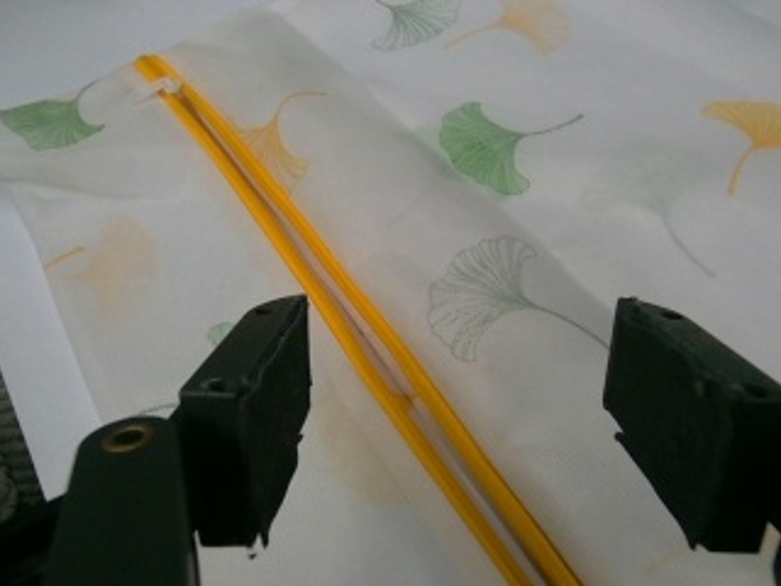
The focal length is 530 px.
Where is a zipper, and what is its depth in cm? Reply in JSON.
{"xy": [284, 223], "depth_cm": 21.0}
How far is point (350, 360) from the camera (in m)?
0.178
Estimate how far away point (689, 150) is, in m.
0.215
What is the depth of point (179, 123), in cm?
24.5
